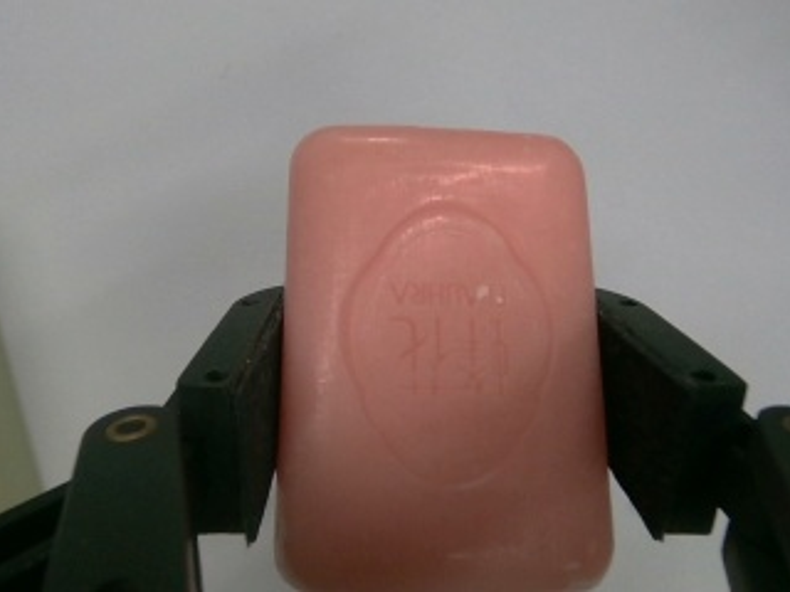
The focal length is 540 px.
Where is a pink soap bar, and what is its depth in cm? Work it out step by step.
Position in the image: (443, 464)
Edges: (285, 360), (598, 360)
Apparent size = 598 - 285 = 313 px
Physical size ≈ 4.9 cm
Depth = focal length · physical size / apparent size = 540 · 4.9 / 313 = 8.5 cm
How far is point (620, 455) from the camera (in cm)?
8.3
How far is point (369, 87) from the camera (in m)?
0.21
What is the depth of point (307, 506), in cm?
7.7
